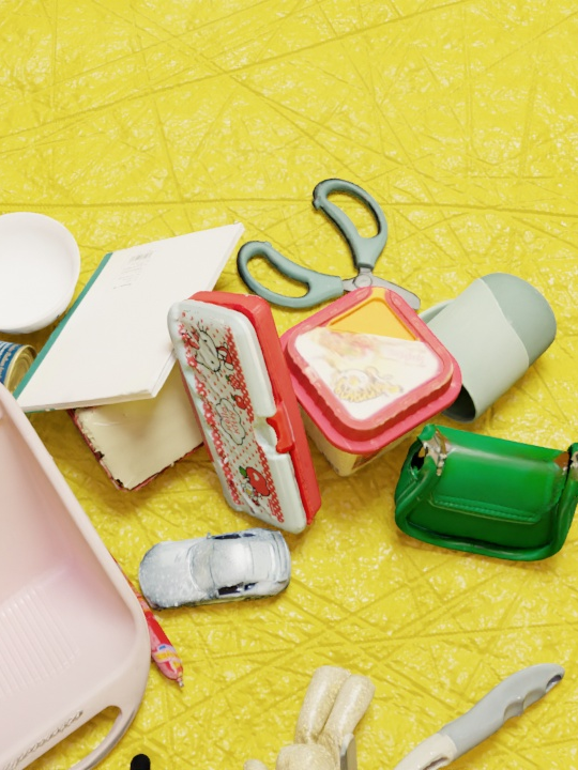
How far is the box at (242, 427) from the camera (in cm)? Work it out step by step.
Edges: (210, 291), (282, 530)
Actual size ≈ 18.7 cm
Size in the image = √((282 - 210)² + (530 - 291)²) = 250 px
Focal length ≈ 980 px
Distance from the camera = focal length × actual size / size in the image = 980 × 18.7 / 250 = 73.3 cm
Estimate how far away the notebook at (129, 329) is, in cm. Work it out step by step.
Edges: (20, 407), (243, 226)
Actual size ≈ 23.6 cm
Size in the image = √((243 - 20)² + (407 - 226)²) = 287 px
Distance from the camera = focal length × actual size / size in the image = 980 × 23.6 / 287 = 80.6 cm
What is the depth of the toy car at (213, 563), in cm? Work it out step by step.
Edges: (137, 581), (290, 558)
Actual size ≈ 12.1 cm
Size in the image = √((290 - 137)² + (581 - 558)²) = 155 px
Distance from the camera = focal length × actual size / size in the image = 980 × 12.1 / 155 = 76.5 cm
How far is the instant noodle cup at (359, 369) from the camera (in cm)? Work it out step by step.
Edges: (310, 437), (445, 347)
Actual size ≈ 12.7 cm
Size in the image = √((445 - 310)² + (437 - 347)²) = 162 px
Distance from the camera = focal length × actual size / size in the image = 980 × 12.7 / 162 = 76.8 cm
